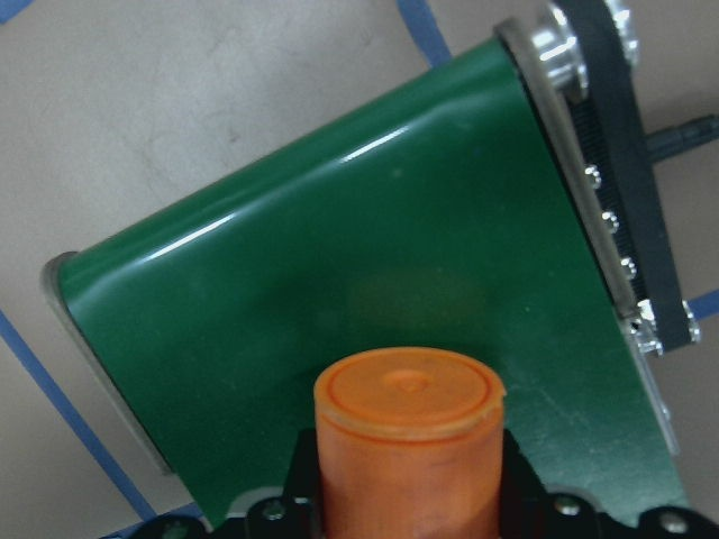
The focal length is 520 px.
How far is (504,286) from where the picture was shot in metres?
0.146

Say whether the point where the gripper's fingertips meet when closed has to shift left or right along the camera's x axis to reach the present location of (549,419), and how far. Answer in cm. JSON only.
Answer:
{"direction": "right", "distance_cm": 4.4}

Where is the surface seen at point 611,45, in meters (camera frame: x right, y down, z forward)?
(0.061, -0.056, 0.128)

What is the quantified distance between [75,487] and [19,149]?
0.593 feet

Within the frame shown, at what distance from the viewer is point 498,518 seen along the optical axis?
0.132 meters

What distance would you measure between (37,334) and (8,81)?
0.118 m

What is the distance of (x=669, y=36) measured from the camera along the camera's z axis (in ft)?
0.608

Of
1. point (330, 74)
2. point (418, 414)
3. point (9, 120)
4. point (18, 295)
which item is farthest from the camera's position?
point (18, 295)

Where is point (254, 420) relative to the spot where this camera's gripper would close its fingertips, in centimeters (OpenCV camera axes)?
(-4.7, -1.0, 0.7)

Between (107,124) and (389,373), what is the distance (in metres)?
0.167

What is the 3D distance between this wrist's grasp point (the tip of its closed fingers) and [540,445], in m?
0.043

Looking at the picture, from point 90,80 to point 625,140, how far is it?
0.202m

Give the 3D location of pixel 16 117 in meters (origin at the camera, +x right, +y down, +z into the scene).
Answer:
(-0.148, -0.066, 0.222)

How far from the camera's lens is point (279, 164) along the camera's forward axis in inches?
5.77

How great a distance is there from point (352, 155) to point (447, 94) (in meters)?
0.029

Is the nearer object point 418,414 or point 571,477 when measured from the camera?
point 418,414

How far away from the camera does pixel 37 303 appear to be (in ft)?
0.821

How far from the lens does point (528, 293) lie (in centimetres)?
14.6

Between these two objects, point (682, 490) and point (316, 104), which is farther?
point (316, 104)

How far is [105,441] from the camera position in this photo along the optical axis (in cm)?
27.2

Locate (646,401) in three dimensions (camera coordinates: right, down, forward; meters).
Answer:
(0.083, 0.038, 0.152)

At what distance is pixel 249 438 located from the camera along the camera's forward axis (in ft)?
0.557

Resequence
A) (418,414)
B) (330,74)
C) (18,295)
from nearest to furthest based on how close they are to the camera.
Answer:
1. (418,414)
2. (330,74)
3. (18,295)

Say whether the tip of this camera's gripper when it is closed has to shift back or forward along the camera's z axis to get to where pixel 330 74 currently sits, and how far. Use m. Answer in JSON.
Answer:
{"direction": "forward", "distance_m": 0.042}

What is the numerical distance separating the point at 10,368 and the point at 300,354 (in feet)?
0.633

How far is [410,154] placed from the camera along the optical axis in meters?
0.138
